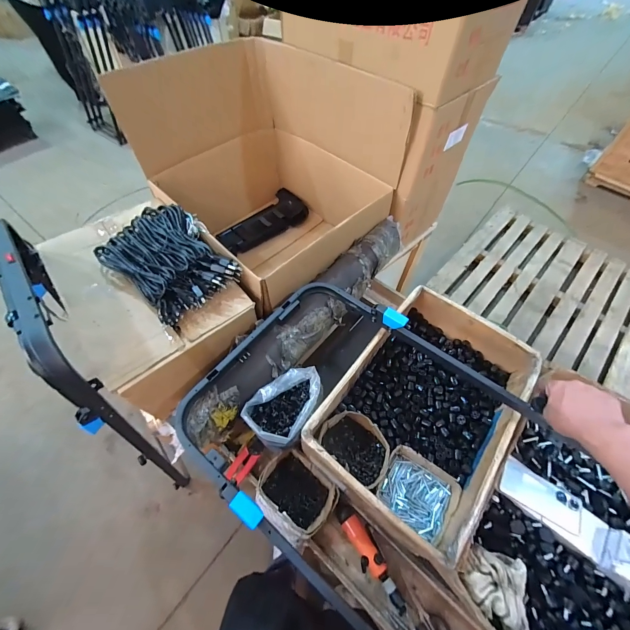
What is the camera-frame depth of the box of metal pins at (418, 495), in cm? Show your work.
Edge pixels: (387, 468), (452, 515)
Physical size across the line of sight ≈ 17.9 cm
Size in pixels = sqrt((452 - 387)^2 + (515 - 468)^2) = 80 px
Focal length ≈ 300 px
Depth = focal length * physical size / size in pixels = 300 * 17.9 / 80 = 67.1 cm
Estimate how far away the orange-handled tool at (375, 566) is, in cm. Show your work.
Edge pixels: (342, 503), (400, 614)
Physical size across the line of sight ≈ 27.7 cm
Size in pixels = sqrt((400 - 342)^2 + (614 - 503)^2) = 125 px
Depth = focal length * physical size / size in pixels = 300 * 27.7 / 125 = 66.5 cm
